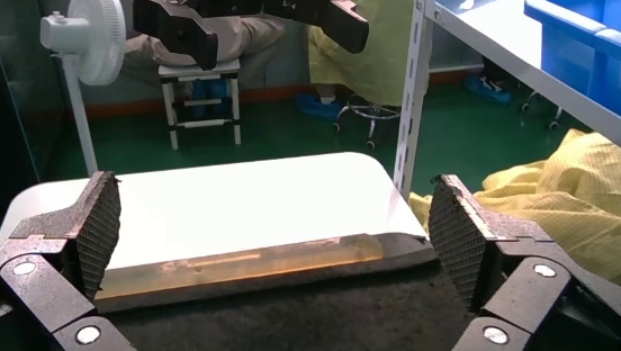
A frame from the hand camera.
What depth does the camera see the surface at (111,118) at in centimetres? No need to be exact. Answer: ~263 cm
Which would the camera see as farther away: the surface at (44,209) or the surface at (425,119)? Answer: the surface at (425,119)
What's the depth of the surface at (116,114) in this frame in centimetres? No need to be exact. Answer: ~267 cm
depth check: the surface at (514,160) beyond the surface at (190,243)? Answer: yes
Any idea how far the surface at (514,160) is from the surface at (137,276) in centimetres? No need to be exact. Answer: ~215 cm
Let me check the distance from the surface at (190,243) to the surface at (116,114). In centimetres, please. No need to be exact. Answer: ~228 cm
camera to the surface at (137,276) distance pls
In centimetres, please. No need to be exact. Answer: ~55 cm
distance the surface at (44,209) and the surface at (425,119)
In centimetres, please. No need to be exact. Answer: ~226 cm
